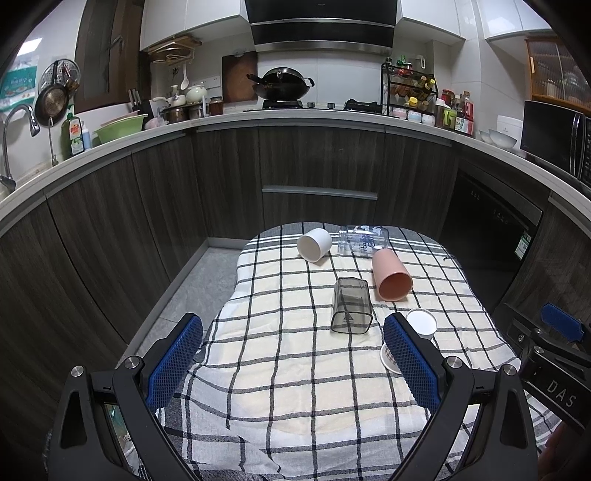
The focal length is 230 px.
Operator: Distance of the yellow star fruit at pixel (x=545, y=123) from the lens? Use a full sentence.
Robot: This photo doesn't show any yellow star fruit.
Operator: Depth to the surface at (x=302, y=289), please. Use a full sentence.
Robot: The surface at (x=302, y=289) sits 18 inches from the camera.
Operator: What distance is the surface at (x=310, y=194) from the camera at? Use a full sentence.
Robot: The distance from the camera to the surface at (x=310, y=194) is 44 inches.
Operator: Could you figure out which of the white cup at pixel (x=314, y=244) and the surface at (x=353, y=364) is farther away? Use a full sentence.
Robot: Measured from the camera, the farther of the white cup at pixel (x=314, y=244) and the surface at (x=353, y=364) is the white cup at pixel (x=314, y=244).
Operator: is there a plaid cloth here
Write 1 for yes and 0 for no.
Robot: 1
